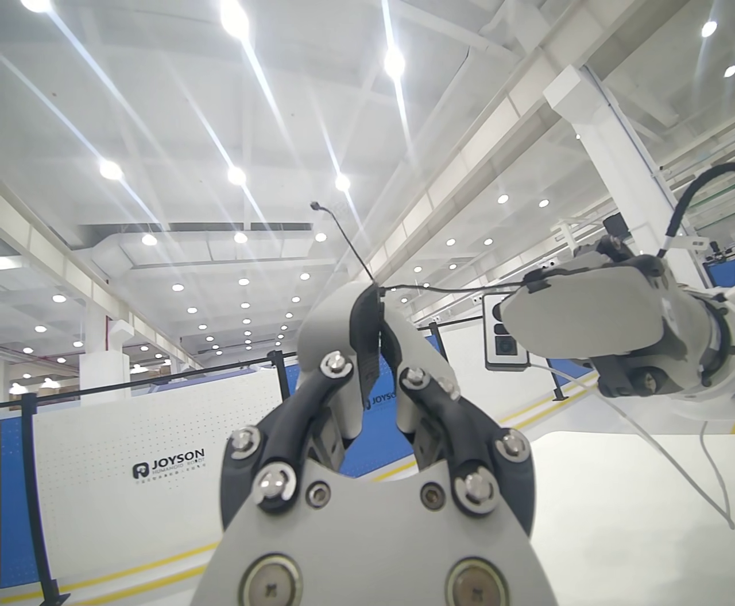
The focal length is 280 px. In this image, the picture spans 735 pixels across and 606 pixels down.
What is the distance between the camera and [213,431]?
69.08 inches

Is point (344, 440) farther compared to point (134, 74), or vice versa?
point (134, 74)

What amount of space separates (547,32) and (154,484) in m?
7.226

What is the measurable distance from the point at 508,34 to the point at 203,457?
6.884 meters

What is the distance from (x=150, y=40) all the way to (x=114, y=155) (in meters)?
1.945

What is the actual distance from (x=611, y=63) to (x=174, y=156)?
7169 millimetres

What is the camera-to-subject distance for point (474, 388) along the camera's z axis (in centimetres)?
259.0

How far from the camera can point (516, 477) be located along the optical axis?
0.062 metres

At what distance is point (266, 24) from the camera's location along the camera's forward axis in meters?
3.547

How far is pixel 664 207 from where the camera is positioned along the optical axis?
3.469 meters

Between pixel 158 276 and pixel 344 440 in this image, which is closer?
pixel 344 440

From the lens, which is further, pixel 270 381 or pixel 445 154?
pixel 445 154

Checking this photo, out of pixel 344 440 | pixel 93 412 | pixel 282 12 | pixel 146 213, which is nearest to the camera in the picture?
pixel 344 440

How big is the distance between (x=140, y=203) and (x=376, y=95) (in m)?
4.800

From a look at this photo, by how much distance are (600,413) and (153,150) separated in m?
6.970

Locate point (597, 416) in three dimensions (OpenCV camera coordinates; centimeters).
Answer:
(183.7, 93.6, 217.0)

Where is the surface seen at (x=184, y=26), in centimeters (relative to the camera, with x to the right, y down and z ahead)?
(-254.6, -370.1, 331.7)

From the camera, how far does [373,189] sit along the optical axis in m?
6.130

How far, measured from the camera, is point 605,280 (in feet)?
0.313

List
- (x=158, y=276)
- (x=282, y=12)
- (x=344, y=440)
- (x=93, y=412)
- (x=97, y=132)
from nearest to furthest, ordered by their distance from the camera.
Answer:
(x=344, y=440)
(x=93, y=412)
(x=282, y=12)
(x=97, y=132)
(x=158, y=276)

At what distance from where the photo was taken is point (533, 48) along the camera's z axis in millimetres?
4175

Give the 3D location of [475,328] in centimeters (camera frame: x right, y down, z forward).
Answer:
(104.8, 26.3, 285.0)

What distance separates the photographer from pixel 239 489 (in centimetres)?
6.2
